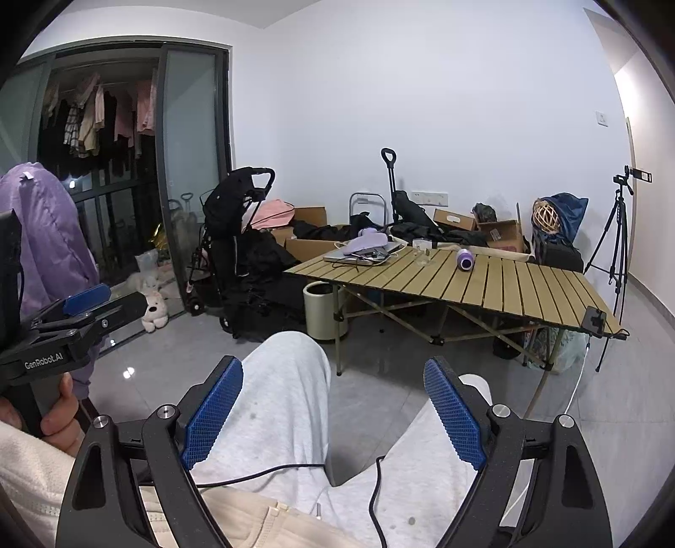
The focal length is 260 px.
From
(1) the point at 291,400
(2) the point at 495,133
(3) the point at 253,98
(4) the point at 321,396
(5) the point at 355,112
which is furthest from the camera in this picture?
(3) the point at 253,98

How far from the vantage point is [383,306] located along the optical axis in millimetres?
880

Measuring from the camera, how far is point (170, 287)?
219.9 centimetres

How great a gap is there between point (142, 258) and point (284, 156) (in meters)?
2.286

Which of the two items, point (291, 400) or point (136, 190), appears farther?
point (136, 190)

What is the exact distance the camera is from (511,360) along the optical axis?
1.012 meters

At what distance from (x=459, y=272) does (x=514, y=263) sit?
1.072 ft

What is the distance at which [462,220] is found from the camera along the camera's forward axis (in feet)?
3.836

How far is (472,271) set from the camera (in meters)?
0.839

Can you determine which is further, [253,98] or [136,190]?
[136,190]

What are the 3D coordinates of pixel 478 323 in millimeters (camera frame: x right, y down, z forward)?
(427, 111, 675)

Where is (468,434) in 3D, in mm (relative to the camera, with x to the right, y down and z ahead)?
(49, 54, 73)

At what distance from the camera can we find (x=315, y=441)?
1.044 ft

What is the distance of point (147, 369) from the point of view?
1160mm

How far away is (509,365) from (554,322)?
65.5 centimetres

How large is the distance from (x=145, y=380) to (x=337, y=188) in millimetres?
1867

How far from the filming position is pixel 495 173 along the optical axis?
1.257 meters

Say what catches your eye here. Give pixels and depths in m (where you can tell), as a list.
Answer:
- slatted wooden folding table [519, 287]: 0.676 m
- purple cylinder [466, 258]: 0.834 m
- purple cloth [366, 241]
- clear glass [422, 250]
- phone [595, 319]
- laptop [350, 257]: 1.006 m
